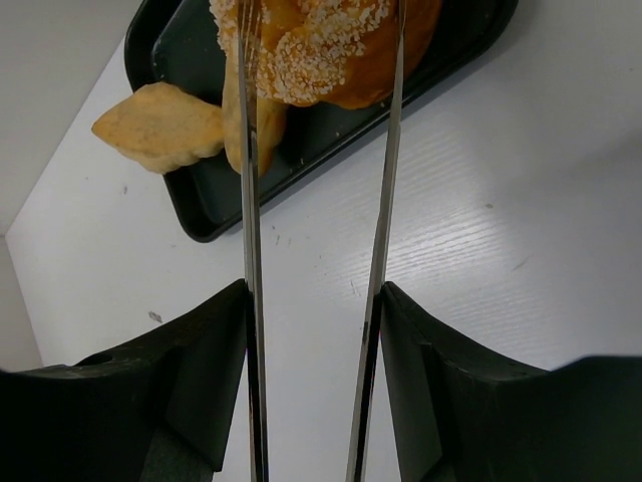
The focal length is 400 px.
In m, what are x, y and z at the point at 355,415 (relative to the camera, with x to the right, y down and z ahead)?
(0.019, 0.132, 0.292)

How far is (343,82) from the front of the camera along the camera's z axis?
0.694ft

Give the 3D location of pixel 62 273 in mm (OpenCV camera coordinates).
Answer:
(-470, 62, 686)

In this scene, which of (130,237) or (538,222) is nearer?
(538,222)

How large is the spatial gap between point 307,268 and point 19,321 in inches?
32.82

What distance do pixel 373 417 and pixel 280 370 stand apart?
0.103 metres

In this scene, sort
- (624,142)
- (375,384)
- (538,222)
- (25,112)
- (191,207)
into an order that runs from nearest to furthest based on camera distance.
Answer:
(624,142) → (538,222) → (375,384) → (191,207) → (25,112)

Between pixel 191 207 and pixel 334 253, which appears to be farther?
pixel 191 207

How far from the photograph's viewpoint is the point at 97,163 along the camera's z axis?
0.538 meters

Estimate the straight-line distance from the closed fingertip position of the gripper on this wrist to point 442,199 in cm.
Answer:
13.6

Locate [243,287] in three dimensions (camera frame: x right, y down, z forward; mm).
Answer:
(-30, 17, 135)

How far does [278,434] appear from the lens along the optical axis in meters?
0.386

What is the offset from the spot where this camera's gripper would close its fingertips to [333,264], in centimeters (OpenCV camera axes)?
(0.9, 0.2, 16.5)

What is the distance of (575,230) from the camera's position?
8.26 inches

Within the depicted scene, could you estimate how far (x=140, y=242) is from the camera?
498 mm

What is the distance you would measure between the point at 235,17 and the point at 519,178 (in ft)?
0.613

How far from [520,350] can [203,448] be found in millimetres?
204

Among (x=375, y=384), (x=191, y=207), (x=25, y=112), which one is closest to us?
(x=375, y=384)

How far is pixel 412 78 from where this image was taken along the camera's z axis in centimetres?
24.6

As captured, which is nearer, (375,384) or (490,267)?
(490,267)

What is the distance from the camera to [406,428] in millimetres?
97

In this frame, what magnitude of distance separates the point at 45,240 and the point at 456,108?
76.9 centimetres

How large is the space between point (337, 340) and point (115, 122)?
287 millimetres

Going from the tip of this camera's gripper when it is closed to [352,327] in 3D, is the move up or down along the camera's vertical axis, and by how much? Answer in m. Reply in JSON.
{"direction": "down", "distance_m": 0.052}

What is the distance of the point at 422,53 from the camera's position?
237 millimetres

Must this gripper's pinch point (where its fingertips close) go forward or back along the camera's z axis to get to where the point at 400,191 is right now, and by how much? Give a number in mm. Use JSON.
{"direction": "forward", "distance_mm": 119}

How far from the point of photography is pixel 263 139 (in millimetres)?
293
